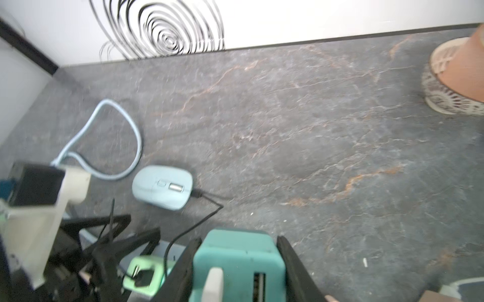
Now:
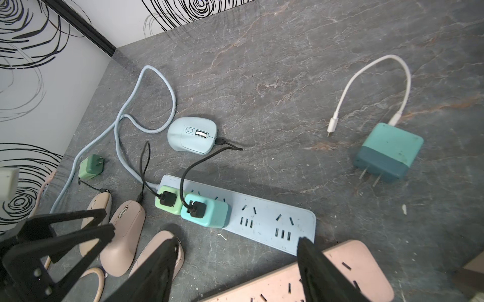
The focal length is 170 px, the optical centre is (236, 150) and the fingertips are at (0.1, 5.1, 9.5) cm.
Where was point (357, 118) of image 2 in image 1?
[322, 177]
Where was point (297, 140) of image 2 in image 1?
[273, 194]
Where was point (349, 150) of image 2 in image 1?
[318, 206]
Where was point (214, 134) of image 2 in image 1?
[190, 186]
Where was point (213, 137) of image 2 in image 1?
[189, 191]
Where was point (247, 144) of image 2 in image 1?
[225, 197]
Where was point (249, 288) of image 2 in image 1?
out of view
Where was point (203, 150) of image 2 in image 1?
[177, 205]
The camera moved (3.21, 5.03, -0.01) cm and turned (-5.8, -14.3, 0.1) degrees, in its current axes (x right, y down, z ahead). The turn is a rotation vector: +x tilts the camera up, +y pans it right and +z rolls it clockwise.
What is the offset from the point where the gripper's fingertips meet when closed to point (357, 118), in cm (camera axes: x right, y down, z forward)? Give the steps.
In image 1: (322, 177)
Lens distortion: small, but non-square pixels can throw off triangulation
Estimated depth ≈ 21.5 cm
Right of the camera ≈ 15.3 cm
Down from the camera ≈ -3.7 cm
From the fingertips = (right, down, depth) - fingertips = (15.3, -3.7, 21.5) - (0.1, 5.1, 9.5) = (15.2, -8.8, 12.0) cm
Would closing now pinch that exact spot? no
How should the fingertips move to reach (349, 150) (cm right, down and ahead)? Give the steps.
In image 1: (318, 206)
Lens distortion: small, but non-square pixels can throw off triangulation
Estimated depth ≈ 20.7 cm
Right of the camera = (x - centre x) × depth / focal length = (349 - 236) × 20.7 / 170 = 13.8 cm
Down from the camera = (y - centre y) × depth / focal length = (150 - 150) × 20.7 / 170 = 0.0 cm
From the fingertips = (right, down, depth) - fingertips = (13.8, 0.0, 20.7) - (0.1, 5.1, 9.5) = (13.7, -5.1, 11.2) cm
Would closing now pinch that exact spot? no
